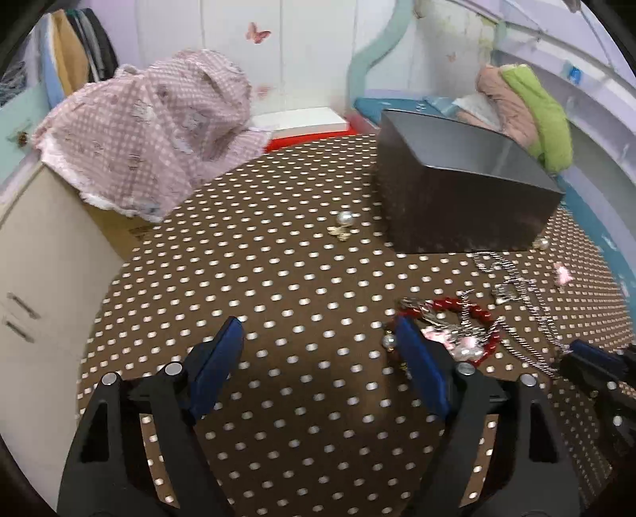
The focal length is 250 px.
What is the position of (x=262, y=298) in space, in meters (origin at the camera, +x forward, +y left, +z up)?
(0.138, 0.032, -0.025)

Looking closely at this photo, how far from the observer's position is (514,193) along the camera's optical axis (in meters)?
0.114

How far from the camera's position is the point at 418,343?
86 millimetres

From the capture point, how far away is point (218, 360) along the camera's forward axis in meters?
0.079

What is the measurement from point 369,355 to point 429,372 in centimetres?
4.8

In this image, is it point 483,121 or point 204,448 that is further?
point 483,121

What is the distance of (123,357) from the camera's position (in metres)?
0.106

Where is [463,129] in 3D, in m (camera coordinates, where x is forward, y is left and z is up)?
(0.167, -0.129, 0.113)

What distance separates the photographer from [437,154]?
0.191 m

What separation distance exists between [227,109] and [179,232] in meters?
0.885

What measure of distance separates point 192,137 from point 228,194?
638mm

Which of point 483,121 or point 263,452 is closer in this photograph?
point 263,452

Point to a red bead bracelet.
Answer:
(469, 322)

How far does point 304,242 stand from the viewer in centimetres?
16.6

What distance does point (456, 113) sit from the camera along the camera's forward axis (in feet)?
3.547

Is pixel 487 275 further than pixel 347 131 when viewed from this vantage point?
No

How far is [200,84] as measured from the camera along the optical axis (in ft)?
2.040

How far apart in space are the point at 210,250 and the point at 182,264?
23 millimetres
